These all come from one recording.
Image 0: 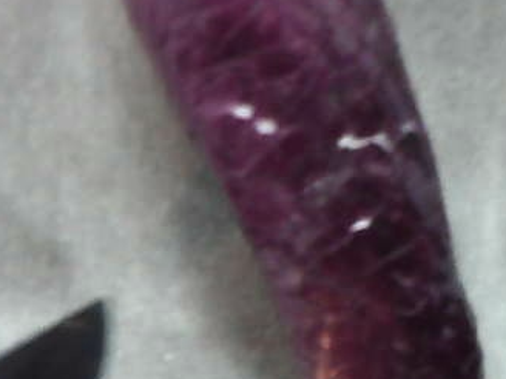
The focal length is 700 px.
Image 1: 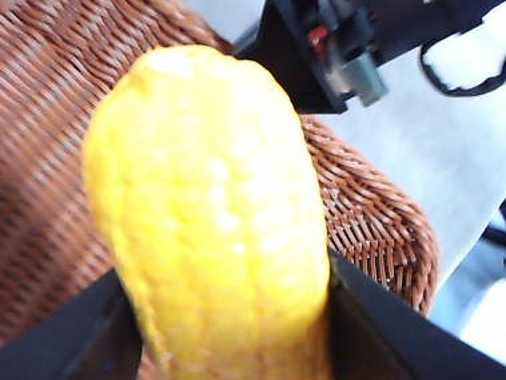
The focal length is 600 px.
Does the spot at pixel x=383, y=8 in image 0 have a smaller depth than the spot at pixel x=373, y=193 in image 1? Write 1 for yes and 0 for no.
1
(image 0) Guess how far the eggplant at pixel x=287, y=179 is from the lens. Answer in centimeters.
approx. 10.7 centimeters
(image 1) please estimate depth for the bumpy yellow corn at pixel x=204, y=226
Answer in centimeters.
approx. 9.2 centimeters
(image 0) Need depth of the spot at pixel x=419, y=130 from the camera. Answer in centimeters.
approx. 12.2 centimeters
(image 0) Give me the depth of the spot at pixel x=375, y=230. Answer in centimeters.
approx. 10.8 centimeters
